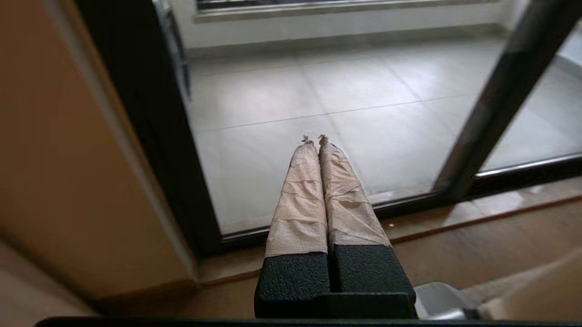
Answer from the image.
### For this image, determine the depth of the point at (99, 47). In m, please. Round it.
Close to 0.46 m.

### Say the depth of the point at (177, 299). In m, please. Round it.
The depth is 0.96 m.

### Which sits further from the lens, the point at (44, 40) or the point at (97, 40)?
The point at (97, 40).

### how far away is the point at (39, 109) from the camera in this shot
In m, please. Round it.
0.43 m or so.

